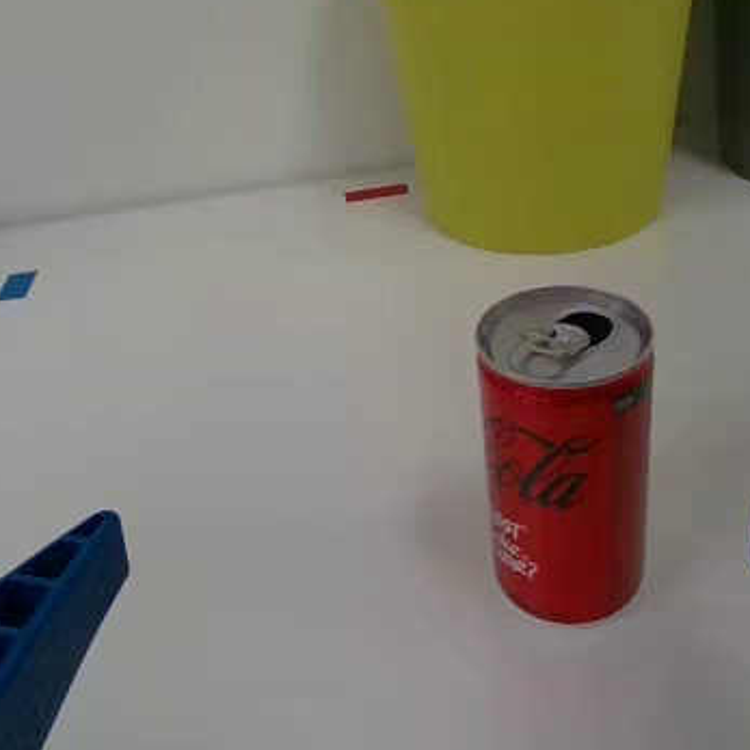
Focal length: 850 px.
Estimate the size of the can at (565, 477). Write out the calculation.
Physical size ≈ 11.1 cm
Endpoints: (565, 286), (565, 623)
Size in the image = 623 - 286 = 337 px
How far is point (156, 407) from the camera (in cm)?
41.9
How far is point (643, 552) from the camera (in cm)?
28.6
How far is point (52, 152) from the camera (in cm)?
61.3
